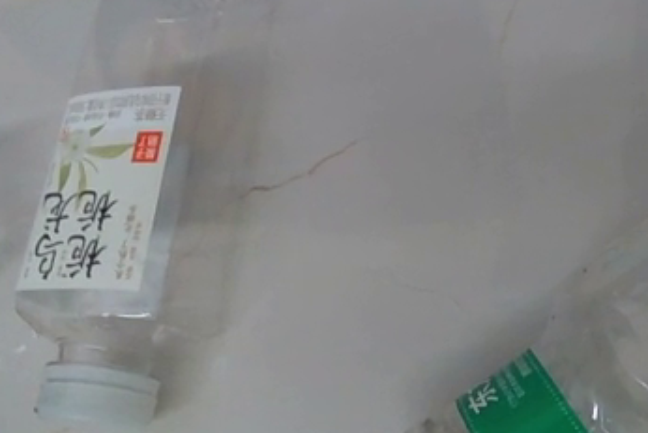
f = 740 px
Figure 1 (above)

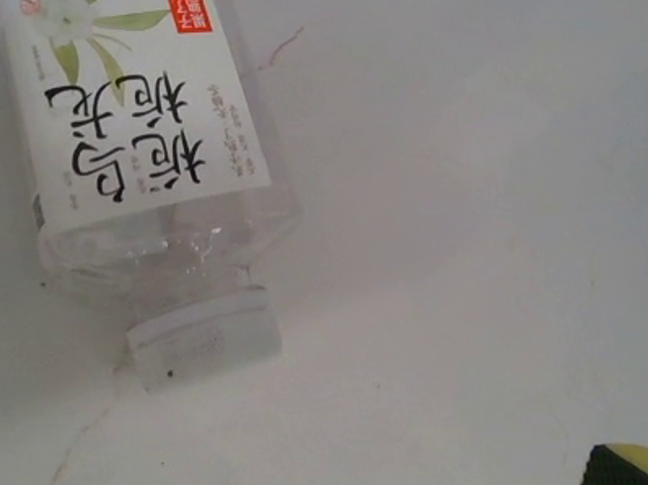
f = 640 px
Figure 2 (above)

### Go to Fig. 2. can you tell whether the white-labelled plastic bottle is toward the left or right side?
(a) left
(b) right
a

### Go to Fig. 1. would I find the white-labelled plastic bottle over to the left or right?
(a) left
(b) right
a

